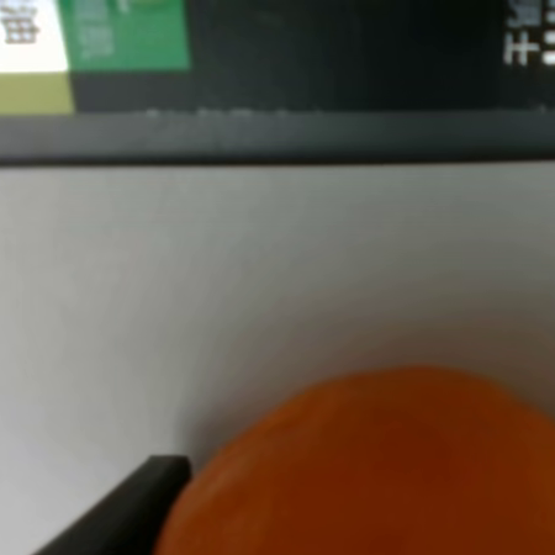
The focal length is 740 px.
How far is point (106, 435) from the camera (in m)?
0.13
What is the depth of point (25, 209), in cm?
12.0
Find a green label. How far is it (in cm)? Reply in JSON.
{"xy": [114, 36], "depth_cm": 11.0}
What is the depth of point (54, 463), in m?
0.13
